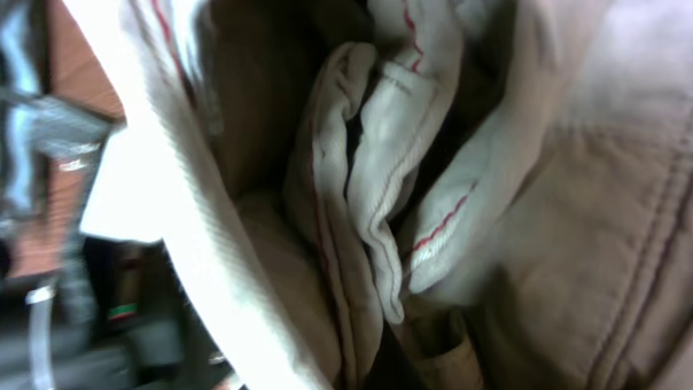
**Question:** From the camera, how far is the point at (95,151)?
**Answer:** about 0.123 meters

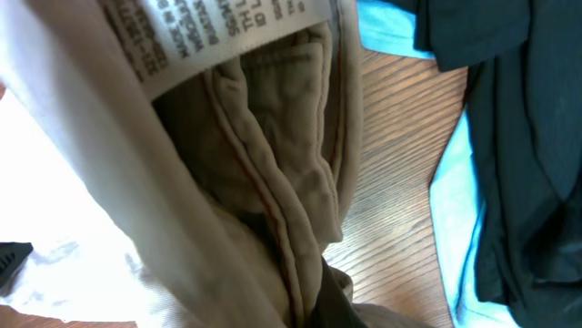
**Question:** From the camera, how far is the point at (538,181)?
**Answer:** about 0.272 meters

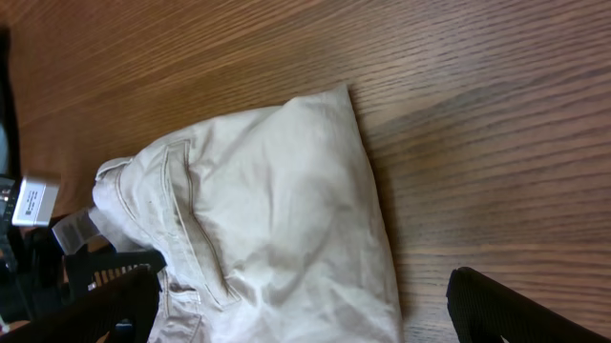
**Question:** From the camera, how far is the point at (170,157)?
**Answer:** about 0.293 meters

